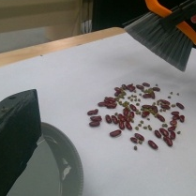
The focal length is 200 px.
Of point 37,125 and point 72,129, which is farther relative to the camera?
point 72,129

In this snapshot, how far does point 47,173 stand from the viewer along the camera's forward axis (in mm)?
224

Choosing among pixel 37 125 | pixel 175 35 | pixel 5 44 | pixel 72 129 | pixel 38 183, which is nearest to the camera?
pixel 37 125

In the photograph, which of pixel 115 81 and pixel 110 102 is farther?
pixel 115 81

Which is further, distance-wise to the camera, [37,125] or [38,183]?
[38,183]

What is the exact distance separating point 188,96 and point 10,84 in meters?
0.32

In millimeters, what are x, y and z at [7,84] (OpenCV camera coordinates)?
(-153, -23, 363)

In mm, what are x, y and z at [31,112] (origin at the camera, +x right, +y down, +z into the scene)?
(-27, 6, 86)

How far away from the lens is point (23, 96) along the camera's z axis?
85mm

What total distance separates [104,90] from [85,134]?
114 millimetres

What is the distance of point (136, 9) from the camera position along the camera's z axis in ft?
4.03

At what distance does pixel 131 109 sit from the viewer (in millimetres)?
329

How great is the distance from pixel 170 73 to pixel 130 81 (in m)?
0.11

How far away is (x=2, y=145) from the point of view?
6.7 centimetres

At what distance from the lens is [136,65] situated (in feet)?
1.53

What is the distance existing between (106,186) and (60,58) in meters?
0.32

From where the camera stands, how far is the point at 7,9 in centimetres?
146.5

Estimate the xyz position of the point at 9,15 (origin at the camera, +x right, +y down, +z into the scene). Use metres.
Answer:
(-0.626, -0.592, 1.497)

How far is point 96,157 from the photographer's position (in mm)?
247

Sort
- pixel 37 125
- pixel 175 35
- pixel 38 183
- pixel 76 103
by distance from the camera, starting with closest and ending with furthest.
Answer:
pixel 37 125, pixel 38 183, pixel 76 103, pixel 175 35

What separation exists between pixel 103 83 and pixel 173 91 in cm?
13.8

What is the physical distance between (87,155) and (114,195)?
0.193 ft

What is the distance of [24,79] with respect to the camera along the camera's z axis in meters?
0.38
